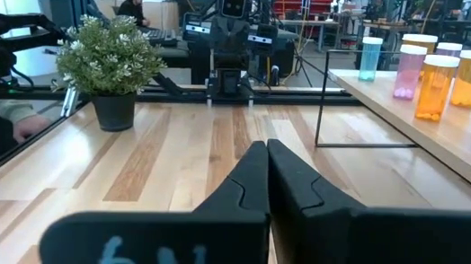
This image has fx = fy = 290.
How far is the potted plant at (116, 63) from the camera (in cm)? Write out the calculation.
True size ≈ 15.2 cm
Endpoints: (81, 91), (147, 40)
Apparent size = √((147 − 81)² + (91 − 40)²) = 83 px
Depth = focal length × true size / apparent size = 290 × 15.2 / 83 = 53.1 cm
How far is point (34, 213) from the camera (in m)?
0.35
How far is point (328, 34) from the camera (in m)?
4.52
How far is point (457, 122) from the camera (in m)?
0.27
